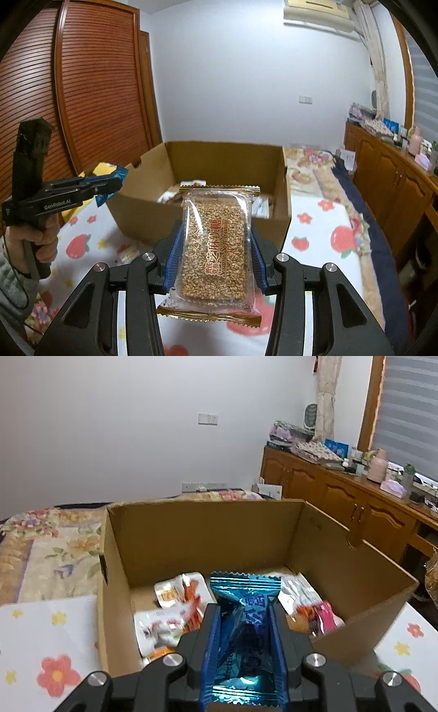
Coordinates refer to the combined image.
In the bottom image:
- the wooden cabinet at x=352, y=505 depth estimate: 1448 millimetres
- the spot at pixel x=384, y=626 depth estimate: 219 millimetres
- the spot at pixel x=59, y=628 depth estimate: 258 millimetres
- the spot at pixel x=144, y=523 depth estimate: 316 millimetres
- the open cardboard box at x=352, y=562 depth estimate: 306 millimetres
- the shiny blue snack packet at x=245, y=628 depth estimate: 109 millimetres
